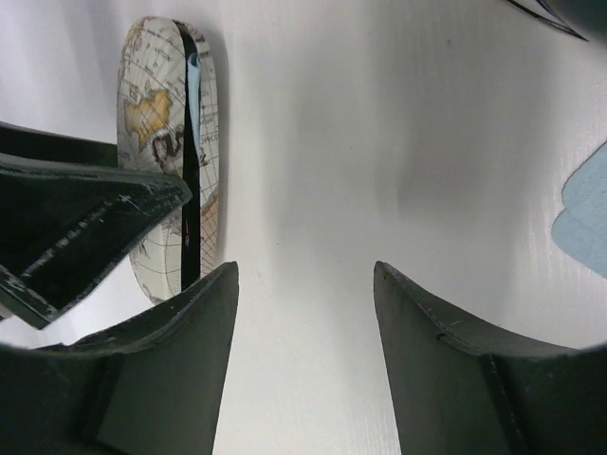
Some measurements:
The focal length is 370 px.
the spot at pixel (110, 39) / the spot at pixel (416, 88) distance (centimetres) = 21.6
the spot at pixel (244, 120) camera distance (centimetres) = 20.0
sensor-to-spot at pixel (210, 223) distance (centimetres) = 21.5
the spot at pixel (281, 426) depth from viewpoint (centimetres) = 24.5
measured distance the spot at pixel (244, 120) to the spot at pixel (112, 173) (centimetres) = 7.3
